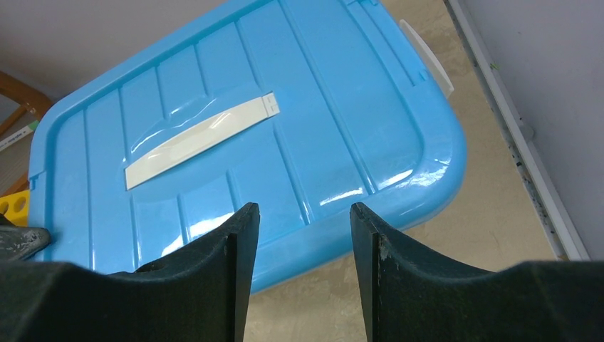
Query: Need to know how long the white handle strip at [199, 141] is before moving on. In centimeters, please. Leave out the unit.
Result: 13.2
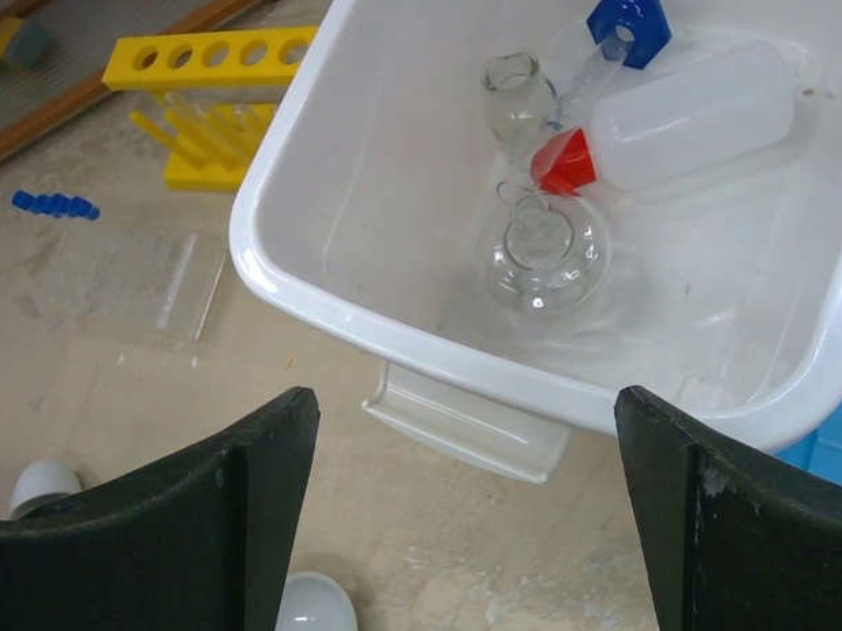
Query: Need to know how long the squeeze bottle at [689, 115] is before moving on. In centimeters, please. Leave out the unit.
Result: 15.2
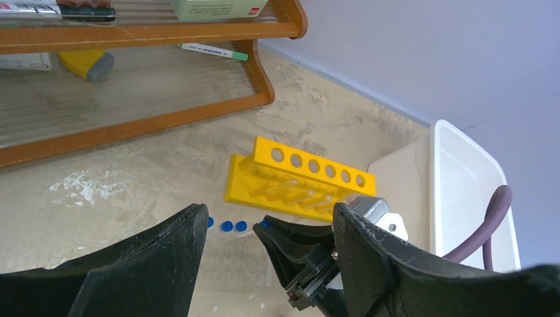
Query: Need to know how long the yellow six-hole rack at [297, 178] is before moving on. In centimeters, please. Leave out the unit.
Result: 24.2
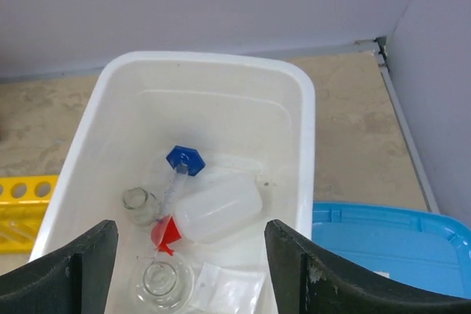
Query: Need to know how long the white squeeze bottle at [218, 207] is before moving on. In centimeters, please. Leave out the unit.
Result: 11.3
